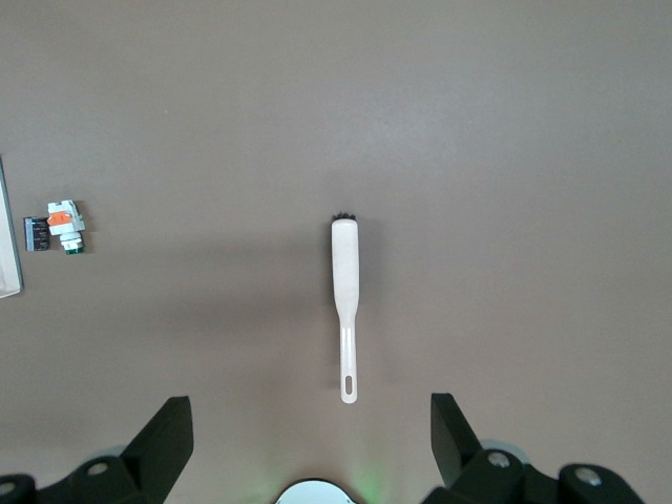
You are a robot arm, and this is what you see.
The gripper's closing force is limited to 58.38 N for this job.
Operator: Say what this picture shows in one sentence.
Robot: A white brush with dark bristles lies on a plain greyish surface, with a few small items off to the left and black gripper parts at the bottom.
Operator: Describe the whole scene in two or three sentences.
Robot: The view looks down on a mostly bare grey-beige surface with a white-handled brush near the middle. On the left are a small dark block, a small white piece with orange and green parts, and the edge of a white tray-like object. Black gripper parts reach in from the two bottom corners, with a pale rounded shape between them.
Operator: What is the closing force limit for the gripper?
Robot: The closing force limit is 58.38 N.
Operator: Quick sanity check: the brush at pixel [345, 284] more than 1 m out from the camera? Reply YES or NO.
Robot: NO
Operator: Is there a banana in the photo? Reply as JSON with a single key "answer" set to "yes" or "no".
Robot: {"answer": "no"}
